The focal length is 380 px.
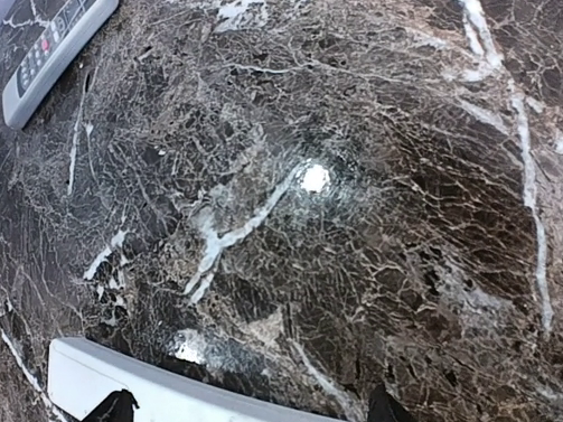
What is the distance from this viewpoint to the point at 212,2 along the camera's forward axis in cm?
18.5

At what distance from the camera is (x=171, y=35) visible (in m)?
0.19

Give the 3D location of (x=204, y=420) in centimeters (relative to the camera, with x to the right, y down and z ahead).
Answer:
(-2.6, 7.2, 11.7)

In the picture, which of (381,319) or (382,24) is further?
(382,24)

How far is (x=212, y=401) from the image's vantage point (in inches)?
4.75

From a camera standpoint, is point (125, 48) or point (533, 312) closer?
point (533, 312)

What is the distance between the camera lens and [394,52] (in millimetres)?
137

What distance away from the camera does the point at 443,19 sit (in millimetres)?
131

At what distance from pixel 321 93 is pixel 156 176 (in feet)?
0.28

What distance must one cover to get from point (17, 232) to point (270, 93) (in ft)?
0.68

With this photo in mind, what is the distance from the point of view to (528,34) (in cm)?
11.5

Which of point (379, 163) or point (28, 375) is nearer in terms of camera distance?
point (379, 163)

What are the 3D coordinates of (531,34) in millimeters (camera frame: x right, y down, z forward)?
(96, -67, 115)

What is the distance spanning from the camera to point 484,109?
0.391ft

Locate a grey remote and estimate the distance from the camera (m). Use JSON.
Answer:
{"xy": [59, 49], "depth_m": 0.223}

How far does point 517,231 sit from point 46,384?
0.25m

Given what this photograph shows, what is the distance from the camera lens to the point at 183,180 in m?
0.17

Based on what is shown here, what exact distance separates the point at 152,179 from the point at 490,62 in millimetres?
155
